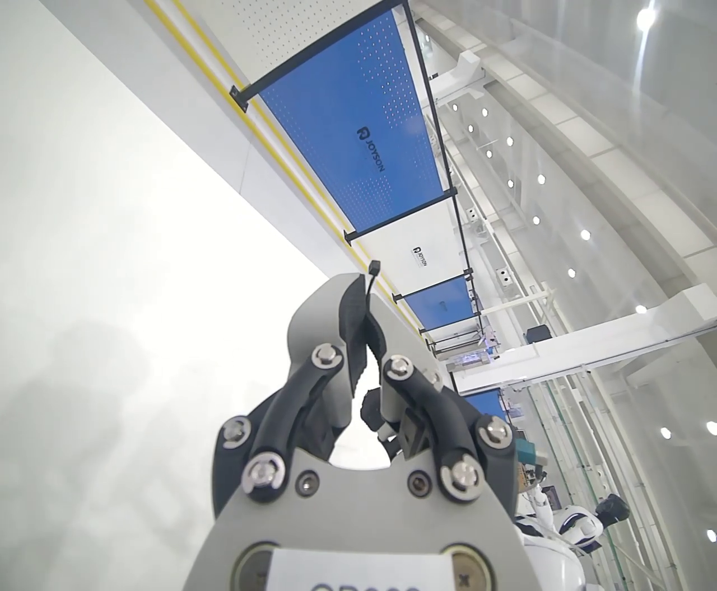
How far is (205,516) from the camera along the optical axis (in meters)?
0.195

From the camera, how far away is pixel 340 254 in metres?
2.563

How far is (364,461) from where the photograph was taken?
0.445 metres

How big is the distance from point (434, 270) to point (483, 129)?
4.726m

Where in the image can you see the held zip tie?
(373, 273)

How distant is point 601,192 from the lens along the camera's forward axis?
4.115 m

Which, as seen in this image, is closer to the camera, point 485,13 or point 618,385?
point 618,385

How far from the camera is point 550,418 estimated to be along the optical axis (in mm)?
4808

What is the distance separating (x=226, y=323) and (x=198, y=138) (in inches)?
53.55

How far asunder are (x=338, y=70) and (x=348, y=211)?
105.6cm

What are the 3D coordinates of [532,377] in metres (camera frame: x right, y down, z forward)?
(2.559, 1.252, 4.008)

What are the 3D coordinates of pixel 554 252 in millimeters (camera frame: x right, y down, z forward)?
(3775, -855, 5221)

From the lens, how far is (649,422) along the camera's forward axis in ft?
12.279

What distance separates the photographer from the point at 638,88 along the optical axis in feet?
10.140

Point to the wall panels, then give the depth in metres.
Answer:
(359, 122), 1.866 metres

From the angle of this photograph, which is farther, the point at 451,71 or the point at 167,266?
the point at 451,71

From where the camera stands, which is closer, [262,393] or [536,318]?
[262,393]

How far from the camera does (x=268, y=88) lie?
5.355ft

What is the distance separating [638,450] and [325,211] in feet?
18.875
